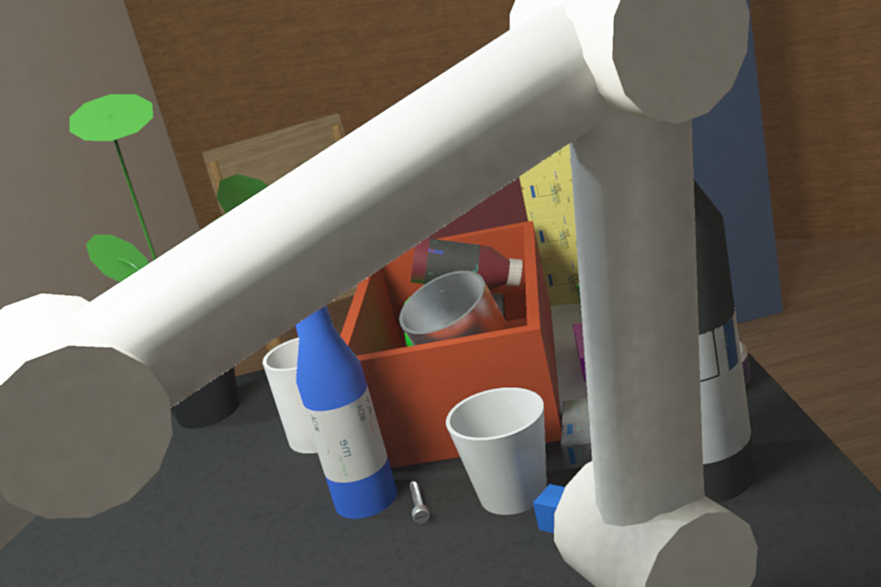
The surface at (549, 314) sits deeper in the scene than the bolt at (419, 509), by 27.8cm.
Looking through the camera, the cup at (507, 458) is about 87.6cm away.
When the surface at (239, 358) and the surface at (318, 43) are compared by camera distance, the farther is the surface at (318, 43).
Comparing the surface at (526, 337) with the surface at (52, 195), the object at greater depth is the surface at (52, 195).
Of the pair the surface at (764, 228) and the bottle at (342, 420), the one farther out is the surface at (764, 228).
The camera sees the surface at (413, 482) at a depth of 97.0cm.
The estimated distance from the bolt at (419, 509) to the cup at (507, 458) is 10.1cm.
